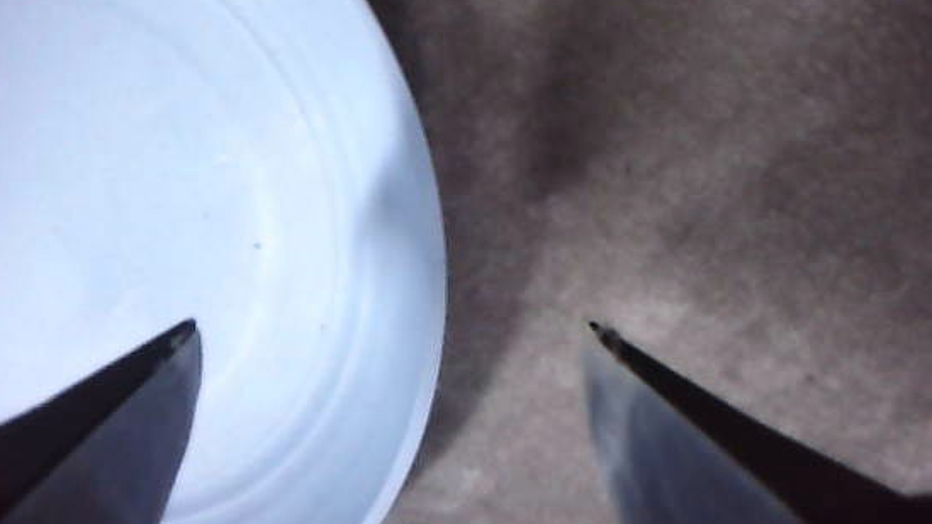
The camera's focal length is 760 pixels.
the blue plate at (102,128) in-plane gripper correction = 68 mm to the left / 23 mm up
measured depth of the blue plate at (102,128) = 175 mm
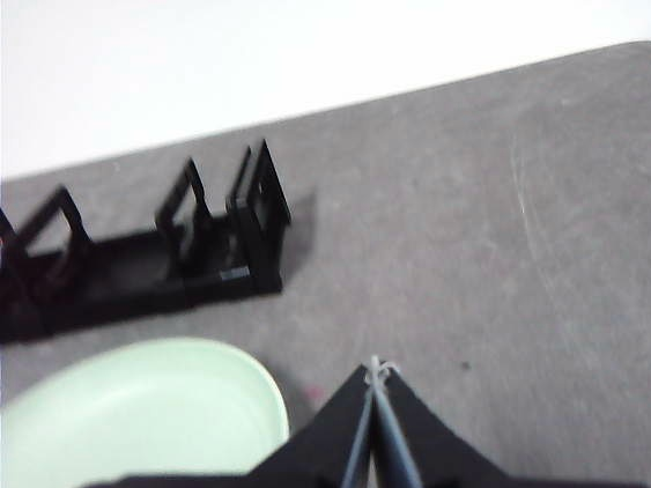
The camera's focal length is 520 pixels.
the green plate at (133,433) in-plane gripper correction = 143 mm to the left / 124 mm down
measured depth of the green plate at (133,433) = 307 mm
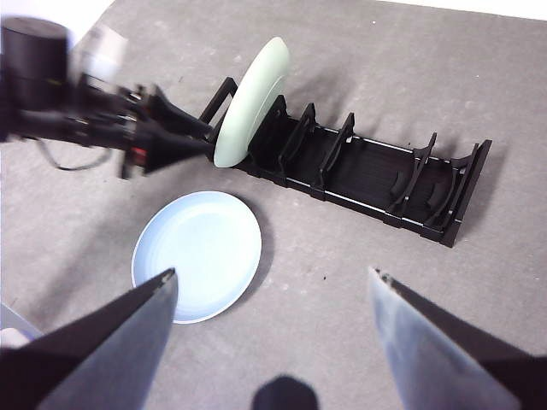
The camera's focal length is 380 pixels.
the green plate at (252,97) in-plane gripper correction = 32 mm to the left / 24 mm up
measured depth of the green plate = 462 mm
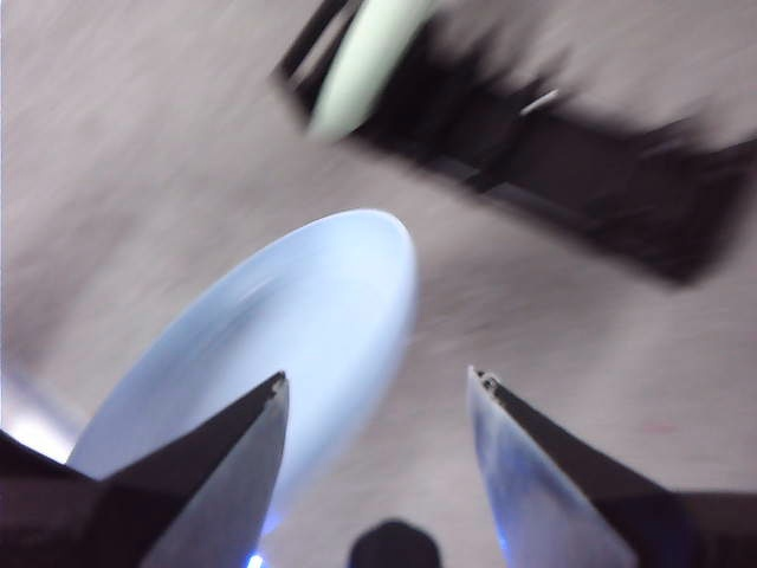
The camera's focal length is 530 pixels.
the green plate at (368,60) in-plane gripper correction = 13 mm to the left / 82 mm up
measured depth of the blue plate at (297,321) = 370 mm
